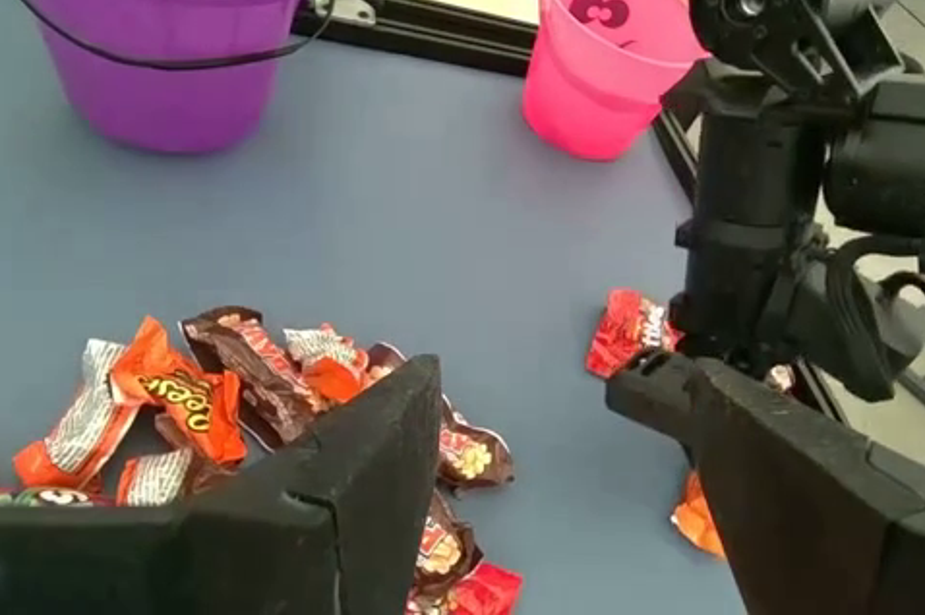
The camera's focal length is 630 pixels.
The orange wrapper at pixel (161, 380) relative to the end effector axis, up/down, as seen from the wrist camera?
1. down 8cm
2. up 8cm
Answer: 1
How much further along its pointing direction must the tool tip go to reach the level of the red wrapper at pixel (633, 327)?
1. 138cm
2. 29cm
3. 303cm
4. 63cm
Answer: 2
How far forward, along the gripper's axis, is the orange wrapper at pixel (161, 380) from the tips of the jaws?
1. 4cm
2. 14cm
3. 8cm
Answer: 2
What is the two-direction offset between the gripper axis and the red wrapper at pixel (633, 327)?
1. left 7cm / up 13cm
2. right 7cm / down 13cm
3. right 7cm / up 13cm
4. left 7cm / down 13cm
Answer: 2
